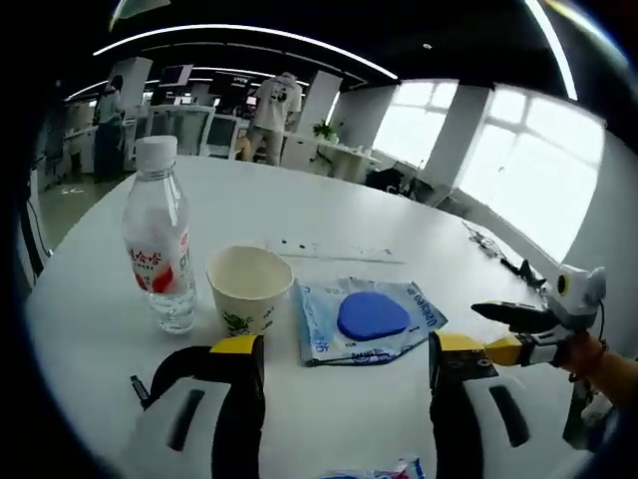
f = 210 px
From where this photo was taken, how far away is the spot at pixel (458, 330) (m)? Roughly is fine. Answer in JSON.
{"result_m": 0.30}
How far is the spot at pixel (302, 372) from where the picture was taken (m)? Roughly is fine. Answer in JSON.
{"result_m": 0.18}
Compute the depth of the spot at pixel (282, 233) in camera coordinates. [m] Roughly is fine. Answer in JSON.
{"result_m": 0.38}
